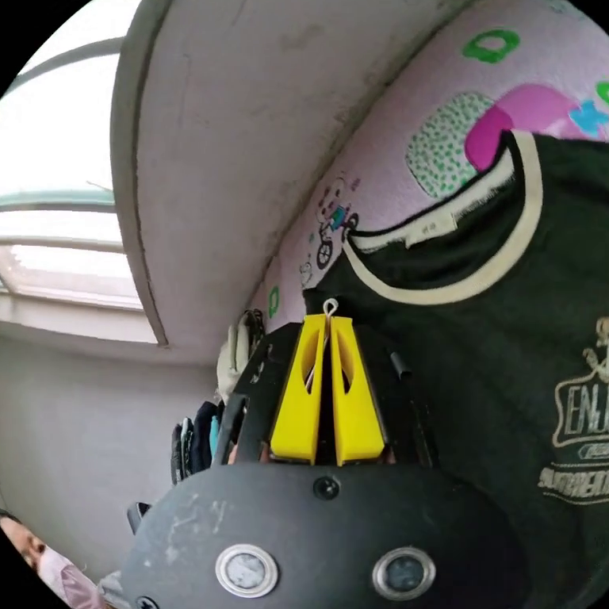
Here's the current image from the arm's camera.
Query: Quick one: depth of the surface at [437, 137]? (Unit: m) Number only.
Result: 0.211
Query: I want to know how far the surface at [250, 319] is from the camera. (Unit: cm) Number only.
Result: 77.6
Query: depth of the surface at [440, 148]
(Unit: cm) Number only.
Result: 20.8
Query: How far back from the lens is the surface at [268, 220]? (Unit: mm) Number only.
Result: 629
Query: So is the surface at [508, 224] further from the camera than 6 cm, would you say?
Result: yes
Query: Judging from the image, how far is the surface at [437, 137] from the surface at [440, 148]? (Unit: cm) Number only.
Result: 2.2
